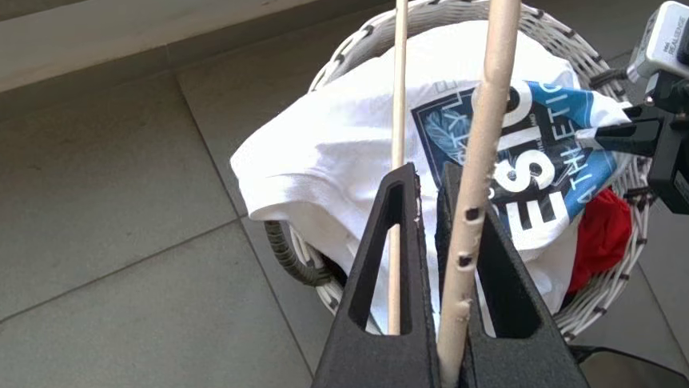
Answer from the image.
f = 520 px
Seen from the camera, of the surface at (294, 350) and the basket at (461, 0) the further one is the surface at (294, 350).
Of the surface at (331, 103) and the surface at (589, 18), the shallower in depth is the surface at (331, 103).
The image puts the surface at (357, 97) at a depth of 41.0 cm.
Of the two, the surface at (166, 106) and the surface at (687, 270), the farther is the surface at (687, 270).
